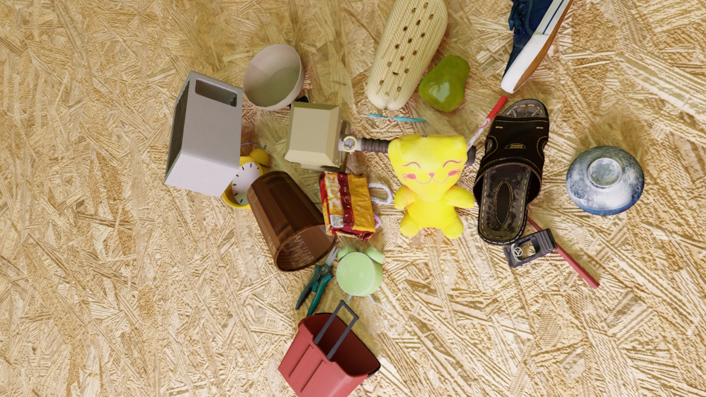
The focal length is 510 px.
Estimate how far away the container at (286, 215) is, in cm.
99.1
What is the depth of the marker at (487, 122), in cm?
89.0
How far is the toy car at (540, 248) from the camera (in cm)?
81.5
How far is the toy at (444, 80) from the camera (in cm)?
94.3
